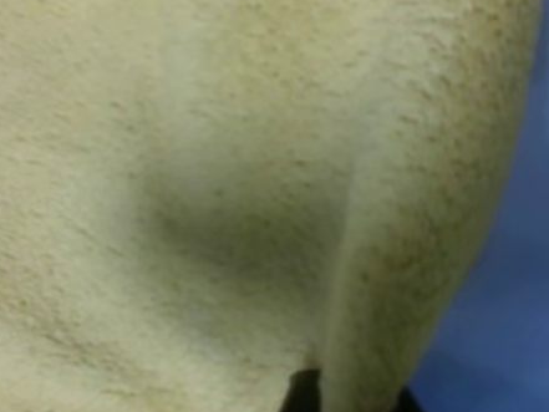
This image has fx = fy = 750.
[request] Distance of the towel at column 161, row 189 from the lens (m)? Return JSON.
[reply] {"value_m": 0.133}
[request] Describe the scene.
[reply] A pale yellowish, fuzzy cloth fills most of the view, with soft folds and shadows. A plain blue surface shows along the right side. Small dark shapes, likely gripper tips, are at the bottom edge.
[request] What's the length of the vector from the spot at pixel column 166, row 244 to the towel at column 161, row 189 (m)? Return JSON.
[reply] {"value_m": 0.010}
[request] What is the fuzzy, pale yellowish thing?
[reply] A cloth, likely a towel
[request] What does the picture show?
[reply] It shows a close-up of a pale yellowish, towel-like cloth against a blue background.
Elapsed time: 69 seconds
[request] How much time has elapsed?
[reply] 69 seconds have elapsed.
